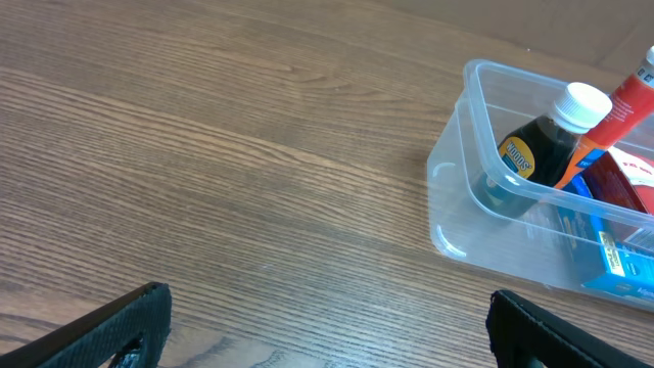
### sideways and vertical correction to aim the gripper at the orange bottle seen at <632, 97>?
21.0 cm right, 2.6 cm up

